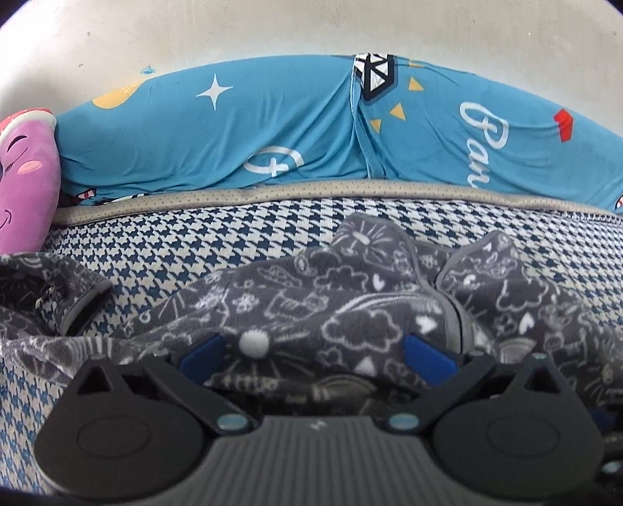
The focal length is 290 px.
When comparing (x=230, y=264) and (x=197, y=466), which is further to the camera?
(x=230, y=264)

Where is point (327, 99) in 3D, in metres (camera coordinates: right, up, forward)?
(0.012, 0.204, 0.308)

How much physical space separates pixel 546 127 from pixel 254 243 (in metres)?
0.46

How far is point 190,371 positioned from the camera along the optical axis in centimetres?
9.9

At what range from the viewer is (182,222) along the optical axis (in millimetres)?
313

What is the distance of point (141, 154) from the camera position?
33.4 centimetres

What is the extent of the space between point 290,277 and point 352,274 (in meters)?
0.05

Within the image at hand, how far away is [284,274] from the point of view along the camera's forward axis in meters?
0.22

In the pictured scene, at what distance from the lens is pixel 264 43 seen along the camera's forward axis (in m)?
0.33

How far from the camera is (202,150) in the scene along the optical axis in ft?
1.11

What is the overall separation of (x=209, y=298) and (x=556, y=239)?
1.339 feet

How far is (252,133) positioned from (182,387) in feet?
1.08

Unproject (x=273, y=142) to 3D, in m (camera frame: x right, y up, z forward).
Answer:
(-0.054, 0.155, 0.332)

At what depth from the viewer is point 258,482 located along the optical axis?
41 mm

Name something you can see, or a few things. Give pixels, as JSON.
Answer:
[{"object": "grey doodle-print garment", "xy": [342, 311]}, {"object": "purple plush", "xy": [23, 174]}]

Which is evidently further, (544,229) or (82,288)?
(544,229)

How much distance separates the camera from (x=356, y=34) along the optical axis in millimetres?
322

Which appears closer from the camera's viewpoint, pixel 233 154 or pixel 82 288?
pixel 82 288
